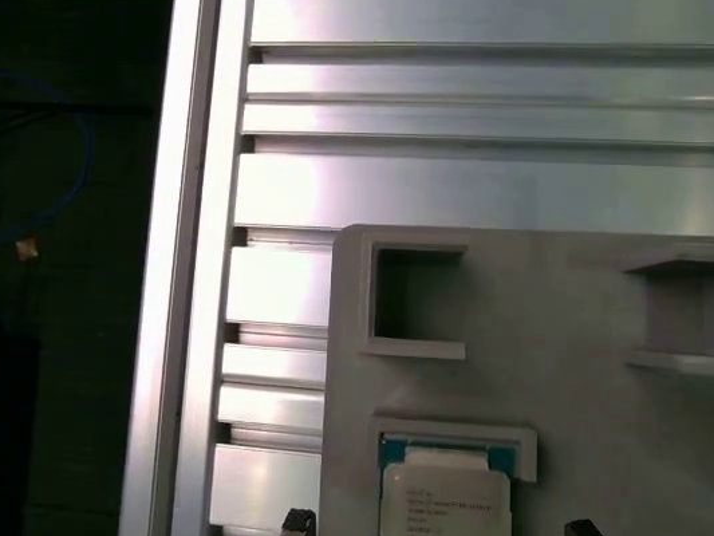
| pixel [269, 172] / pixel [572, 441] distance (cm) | 15 |
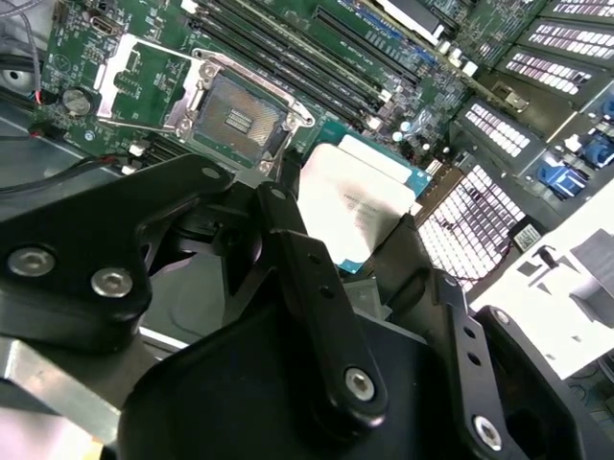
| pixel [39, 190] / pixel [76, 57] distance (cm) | 10 |
